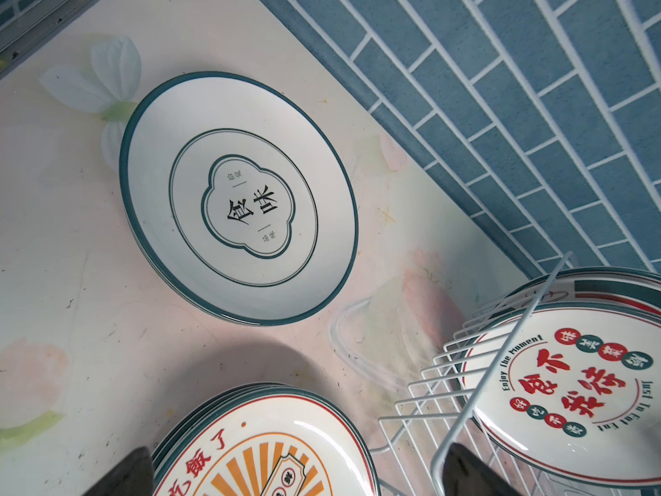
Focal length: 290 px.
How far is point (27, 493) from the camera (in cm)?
16.7
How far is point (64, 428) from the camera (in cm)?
18.0
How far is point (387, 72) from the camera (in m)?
0.381
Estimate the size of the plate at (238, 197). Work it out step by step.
Real span ≈ 19.5 cm
Edges: (189, 74), (286, 322)
Apparent span = √((286 - 189)² + (322 - 74)²) = 266 px
